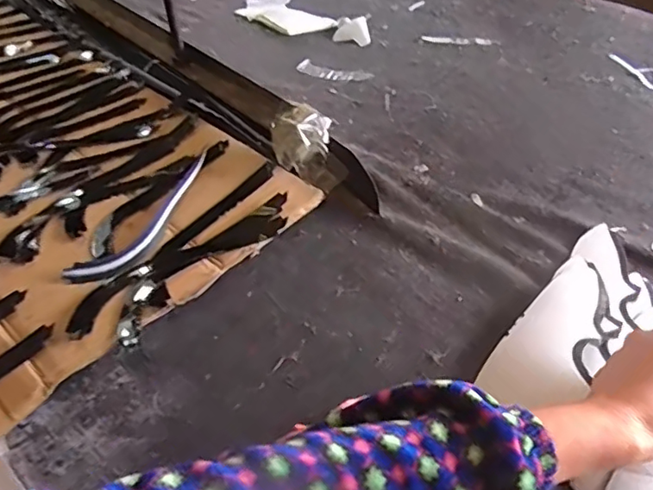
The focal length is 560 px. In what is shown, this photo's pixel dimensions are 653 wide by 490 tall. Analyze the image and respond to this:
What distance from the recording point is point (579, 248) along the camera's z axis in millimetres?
508

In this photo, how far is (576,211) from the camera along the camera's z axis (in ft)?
1.795

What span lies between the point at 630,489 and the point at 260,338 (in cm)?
28.7

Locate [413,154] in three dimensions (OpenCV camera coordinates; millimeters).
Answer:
(100, -103, 632)

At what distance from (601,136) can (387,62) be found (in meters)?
0.320

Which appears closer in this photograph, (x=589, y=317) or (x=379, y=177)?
(x=589, y=317)

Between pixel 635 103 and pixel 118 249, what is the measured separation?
2.055 feet

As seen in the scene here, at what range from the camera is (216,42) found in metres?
0.867

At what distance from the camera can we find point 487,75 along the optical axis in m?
0.749

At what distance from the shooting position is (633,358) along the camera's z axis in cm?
33.8

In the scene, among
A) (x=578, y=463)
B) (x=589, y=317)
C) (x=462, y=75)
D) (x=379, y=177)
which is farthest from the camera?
(x=462, y=75)

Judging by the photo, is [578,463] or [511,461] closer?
[511,461]

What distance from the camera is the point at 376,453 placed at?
24.4cm

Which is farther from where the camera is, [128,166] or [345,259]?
[128,166]

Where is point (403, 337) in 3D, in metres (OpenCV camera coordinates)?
(0.064, 0.077, 0.457)

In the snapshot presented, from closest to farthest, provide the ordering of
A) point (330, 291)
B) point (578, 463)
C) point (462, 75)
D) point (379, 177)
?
point (578, 463)
point (330, 291)
point (379, 177)
point (462, 75)

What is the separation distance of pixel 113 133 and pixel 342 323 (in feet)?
1.293

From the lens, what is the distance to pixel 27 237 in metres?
0.542

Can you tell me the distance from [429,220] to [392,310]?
0.117 metres

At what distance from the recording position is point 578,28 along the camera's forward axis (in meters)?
0.832

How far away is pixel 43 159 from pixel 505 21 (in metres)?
0.698

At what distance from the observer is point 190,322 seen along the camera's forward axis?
477mm

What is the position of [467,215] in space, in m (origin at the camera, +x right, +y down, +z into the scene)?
(0.142, -0.030, 0.552)
